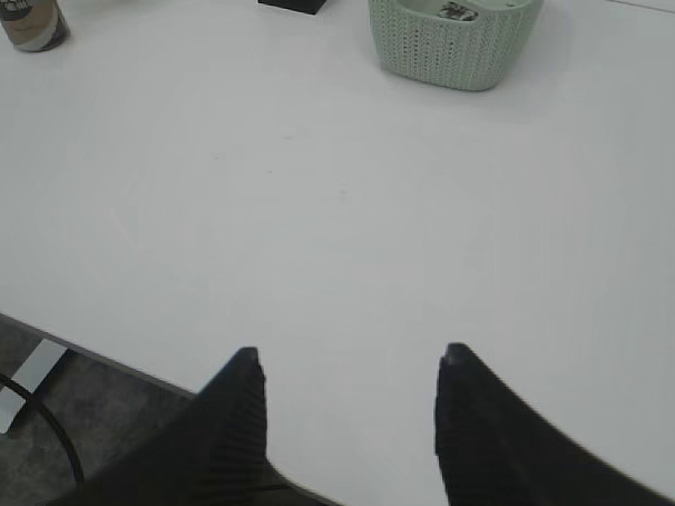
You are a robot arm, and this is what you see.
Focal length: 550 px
the basket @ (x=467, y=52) L/R of the jaws: Right
tool-frame up/down offset to the basket: Up: 2.9 cm
